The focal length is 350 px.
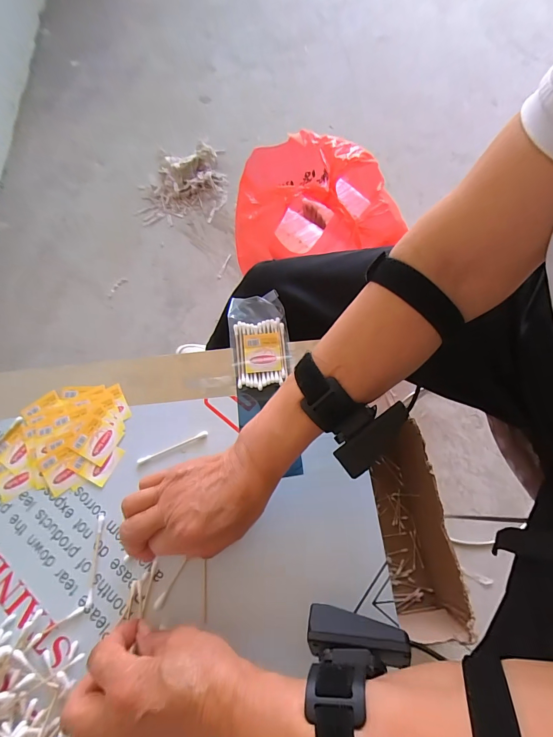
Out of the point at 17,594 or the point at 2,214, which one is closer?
the point at 17,594

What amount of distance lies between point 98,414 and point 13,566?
150 millimetres

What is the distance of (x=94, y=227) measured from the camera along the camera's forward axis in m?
1.081

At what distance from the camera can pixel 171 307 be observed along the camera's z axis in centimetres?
96.6

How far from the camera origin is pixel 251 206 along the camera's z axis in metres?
0.641

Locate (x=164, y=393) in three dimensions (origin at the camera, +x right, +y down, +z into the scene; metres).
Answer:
(-0.122, 0.028, 0.377)

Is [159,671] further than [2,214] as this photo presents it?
No

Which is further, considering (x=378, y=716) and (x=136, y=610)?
(x=136, y=610)

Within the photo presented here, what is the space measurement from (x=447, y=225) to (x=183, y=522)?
0.914 feet

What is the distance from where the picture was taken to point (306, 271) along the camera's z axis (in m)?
0.389

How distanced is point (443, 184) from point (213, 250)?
72.5 cm

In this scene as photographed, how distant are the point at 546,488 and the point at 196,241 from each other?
0.997 m

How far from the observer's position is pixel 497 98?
1.224 metres

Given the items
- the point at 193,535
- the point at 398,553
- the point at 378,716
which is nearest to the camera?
the point at 378,716

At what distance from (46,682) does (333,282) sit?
0.430 metres

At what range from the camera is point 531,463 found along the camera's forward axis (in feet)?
1.223

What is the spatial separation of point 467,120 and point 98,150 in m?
1.269

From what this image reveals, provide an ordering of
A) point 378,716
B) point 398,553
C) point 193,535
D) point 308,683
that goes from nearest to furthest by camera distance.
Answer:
1. point 378,716
2. point 308,683
3. point 193,535
4. point 398,553

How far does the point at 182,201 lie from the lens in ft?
3.531

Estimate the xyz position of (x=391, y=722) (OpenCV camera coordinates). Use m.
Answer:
(0.061, 0.186, 0.183)

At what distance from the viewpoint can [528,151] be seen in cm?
18.0

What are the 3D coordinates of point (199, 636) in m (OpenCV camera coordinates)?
(-0.055, 0.192, 0.248)

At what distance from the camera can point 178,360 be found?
0.392 metres
